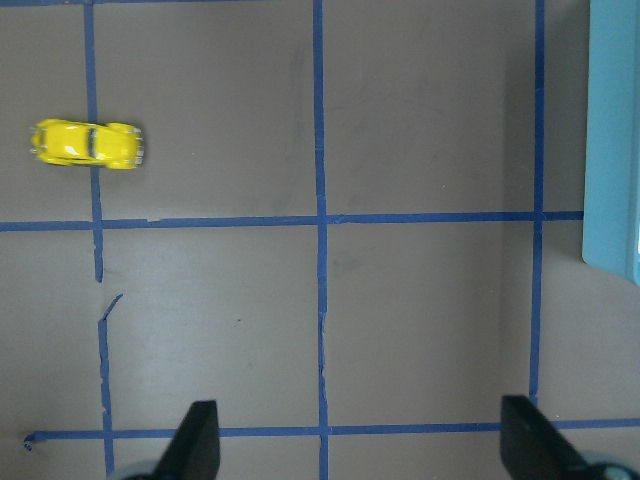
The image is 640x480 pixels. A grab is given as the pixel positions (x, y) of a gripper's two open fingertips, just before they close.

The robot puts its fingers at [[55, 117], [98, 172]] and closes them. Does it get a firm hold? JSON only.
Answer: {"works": false, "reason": "slips"}

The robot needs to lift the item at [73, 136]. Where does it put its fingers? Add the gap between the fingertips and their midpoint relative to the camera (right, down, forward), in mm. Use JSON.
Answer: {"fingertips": [[87, 114], [87, 174]], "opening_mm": 64, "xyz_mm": [-256, -99, 496]}

